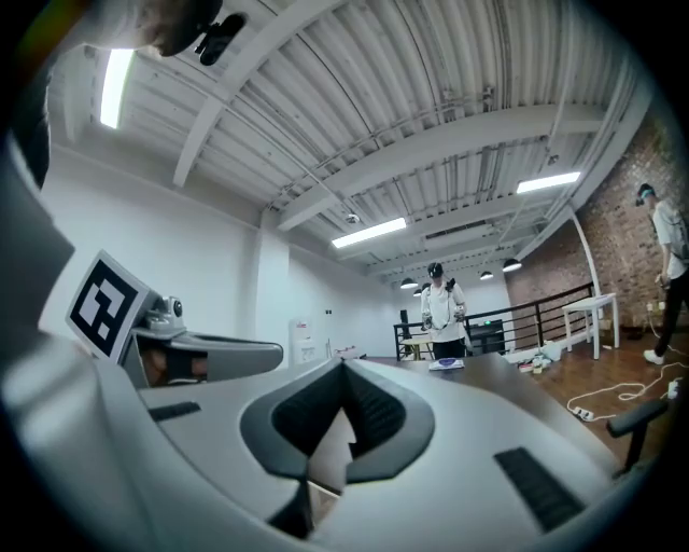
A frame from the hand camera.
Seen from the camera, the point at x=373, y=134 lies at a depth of 4.8 ft.
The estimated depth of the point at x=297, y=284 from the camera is 10.0 ft.
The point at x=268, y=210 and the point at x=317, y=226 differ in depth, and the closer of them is the point at x=268, y=210.
